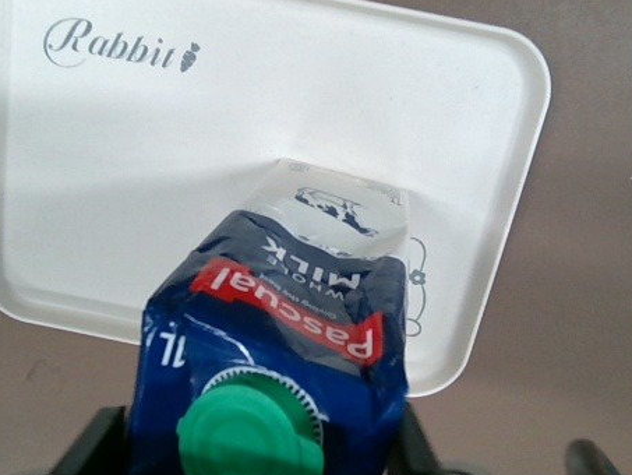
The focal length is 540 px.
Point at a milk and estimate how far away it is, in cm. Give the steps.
Pixel: (296, 333)
Opposite edges: (140, 348), (405, 405)
Apparent size = √((405 − 140)² + (405 − 348)²) = 271 px
Physical size ≈ 6.6 cm
Distance = focal length × physical size ÷ apparent size = 540 × 6.6 ÷ 271 = 13.2 cm
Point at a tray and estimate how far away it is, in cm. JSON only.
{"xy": [120, 166], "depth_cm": 31.3}
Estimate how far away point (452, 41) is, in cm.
28.4
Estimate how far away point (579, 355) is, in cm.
33.2
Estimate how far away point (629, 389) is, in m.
0.336
